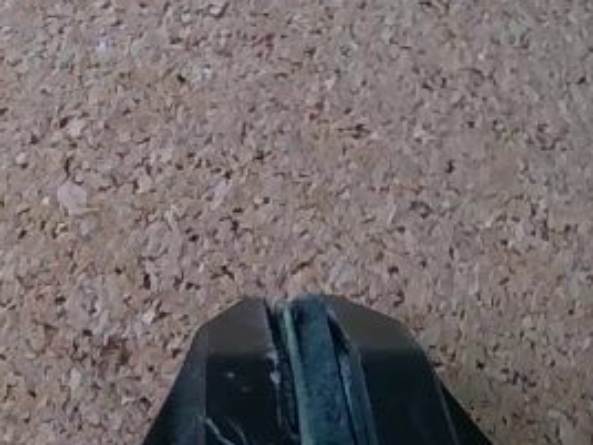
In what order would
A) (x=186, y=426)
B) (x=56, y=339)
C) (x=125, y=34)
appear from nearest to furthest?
(x=186, y=426)
(x=56, y=339)
(x=125, y=34)

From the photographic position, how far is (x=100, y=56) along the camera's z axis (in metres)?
0.122

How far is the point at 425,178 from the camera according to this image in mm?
119

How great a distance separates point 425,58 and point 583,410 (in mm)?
52

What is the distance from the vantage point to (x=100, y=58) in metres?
0.121

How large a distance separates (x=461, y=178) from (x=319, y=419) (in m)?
0.055

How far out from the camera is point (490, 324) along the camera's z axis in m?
0.110

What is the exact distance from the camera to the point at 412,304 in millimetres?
110

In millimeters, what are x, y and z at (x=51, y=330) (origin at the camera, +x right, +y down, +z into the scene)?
(-29, 13, 103)

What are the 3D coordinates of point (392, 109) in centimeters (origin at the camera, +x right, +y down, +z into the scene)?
(1.3, -1.5, 12.3)

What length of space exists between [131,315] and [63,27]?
4.5 cm

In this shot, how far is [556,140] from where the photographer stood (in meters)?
0.123

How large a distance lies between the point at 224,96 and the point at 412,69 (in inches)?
1.06

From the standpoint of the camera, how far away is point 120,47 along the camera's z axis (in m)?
0.123

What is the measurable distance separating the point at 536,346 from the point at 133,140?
0.058 metres

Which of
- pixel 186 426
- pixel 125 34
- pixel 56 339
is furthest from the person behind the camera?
pixel 125 34

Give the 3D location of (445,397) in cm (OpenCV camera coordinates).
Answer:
(1.2, 1.5, 7.5)

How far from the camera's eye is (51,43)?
122mm

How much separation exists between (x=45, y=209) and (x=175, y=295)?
2.1 cm

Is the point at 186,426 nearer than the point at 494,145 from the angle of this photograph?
Yes

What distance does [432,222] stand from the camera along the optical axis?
116 mm

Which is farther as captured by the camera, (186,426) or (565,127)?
(565,127)
